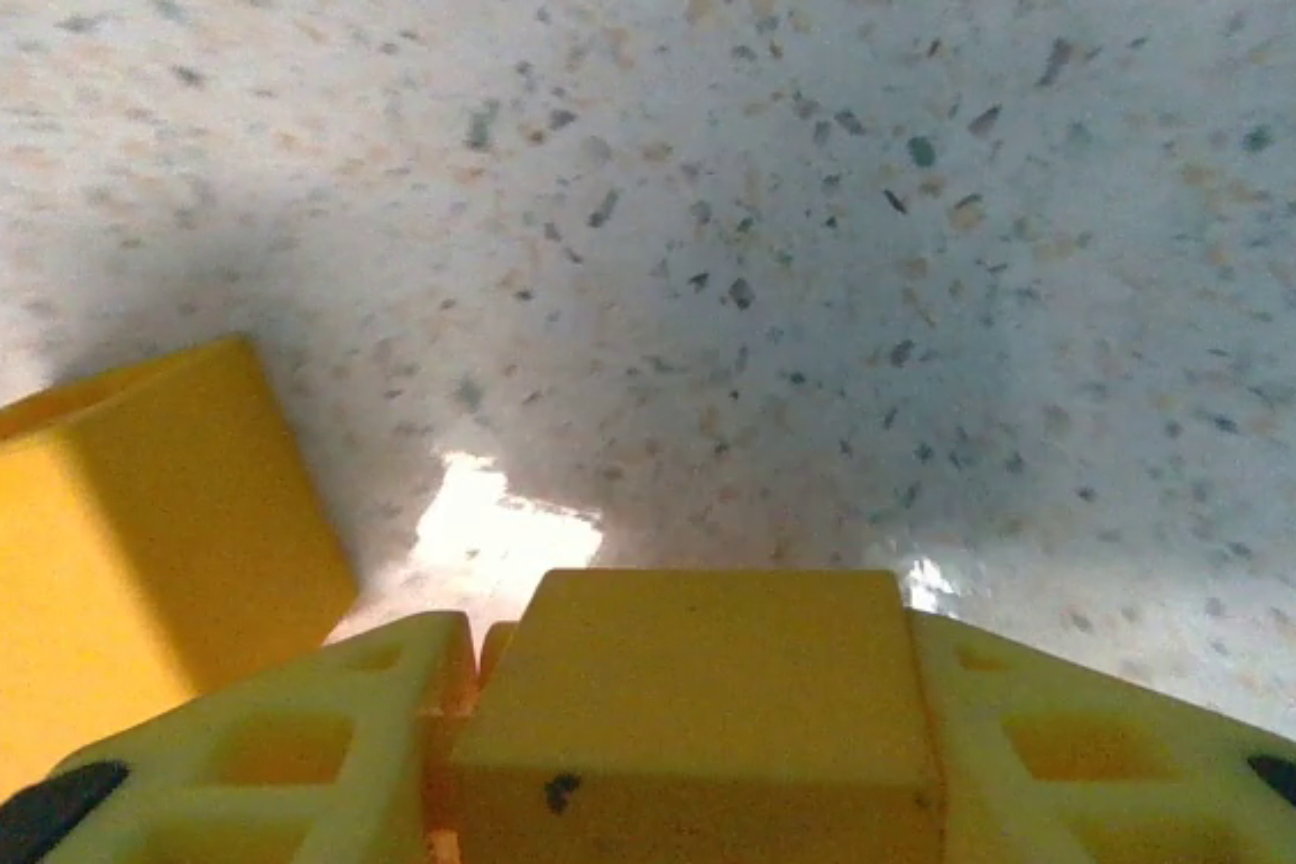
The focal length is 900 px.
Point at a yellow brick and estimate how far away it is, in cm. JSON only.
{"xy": [697, 722], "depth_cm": 6.6}
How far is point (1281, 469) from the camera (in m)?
0.099
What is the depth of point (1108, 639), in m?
0.108
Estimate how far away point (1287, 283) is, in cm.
9.4
